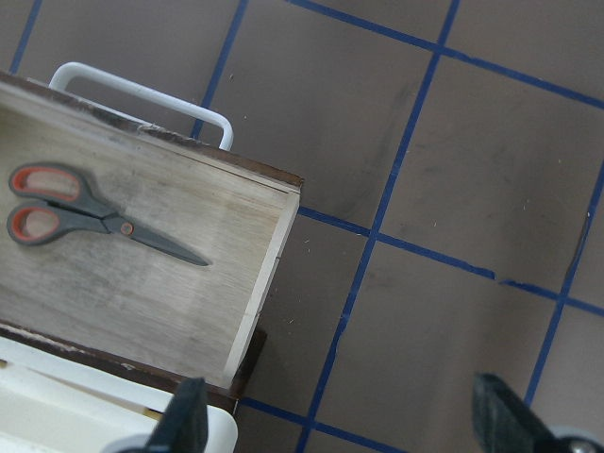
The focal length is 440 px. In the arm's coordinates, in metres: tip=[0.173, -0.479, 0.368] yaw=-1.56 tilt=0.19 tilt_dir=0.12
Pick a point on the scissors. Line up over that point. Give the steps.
Scissors: at (68, 208)
Where the gripper would land: (324, 301)
Error right in the image ≈ -0.237 m
Error up in the image ≈ 0.103 m
Image right, in the arm's axes = (cos(yaw), sin(yaw)) = (cos(-1.56), sin(-1.56)) = (0.011, -1.000)
Image up, in the arm's axes = (-sin(yaw), cos(yaw)) = (1.000, 0.011)
Move = error right · image right + error up · image up = -0.237 · (0.011, -1.000) + 0.103 · (1.000, 0.011) = (0.100, 0.238) m
Goal = tip + move = (0.173, -0.479) + (0.100, 0.238) = (0.273, -0.241) m
Length of the move = √(0.100² + 0.238²) = 0.258 m
Lined up before the move (within 0.02 m)? 0.258 ≥ 0.02, so no
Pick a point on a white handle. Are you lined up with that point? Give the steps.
White handle: at (72, 70)
Where the gripper would land: (324, 301)
Error right in the image ≈ -0.219 m
Error up in the image ≈ 0.221 m
Image right, in the arm's axes = (cos(yaw), sin(yaw)) = (cos(-1.56), sin(-1.56)) = (0.011, -1.000)
Image up, in the arm's axes = (-sin(yaw), cos(yaw)) = (1.000, 0.011)
Move = error right · image right + error up · image up = -0.219 · (0.011, -1.000) + 0.221 · (1.000, 0.011) = (0.219, 0.221) m
Goal = tip + move = (0.173, -0.479) + (0.219, 0.221) = (0.392, -0.258) m
Length of the move = √(0.219² + 0.221²) = 0.311 m
Lined up (within 0.02 m)? 0.311 ≥ 0.02, so no
